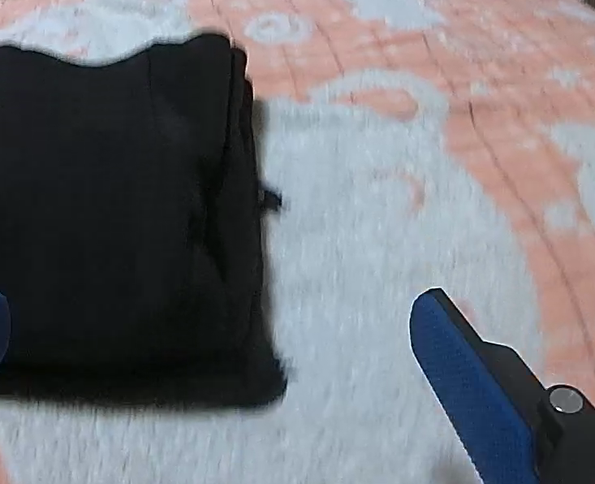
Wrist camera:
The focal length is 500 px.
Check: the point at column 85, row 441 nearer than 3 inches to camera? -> no
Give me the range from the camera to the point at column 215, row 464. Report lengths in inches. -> 6.8 inches
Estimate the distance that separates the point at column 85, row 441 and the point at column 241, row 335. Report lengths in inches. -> 3.0 inches
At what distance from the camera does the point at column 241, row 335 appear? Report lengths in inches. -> 7.2 inches
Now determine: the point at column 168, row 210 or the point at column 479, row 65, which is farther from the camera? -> the point at column 479, row 65
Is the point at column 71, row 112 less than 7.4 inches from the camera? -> no
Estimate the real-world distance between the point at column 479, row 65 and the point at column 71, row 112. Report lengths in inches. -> 12.4 inches
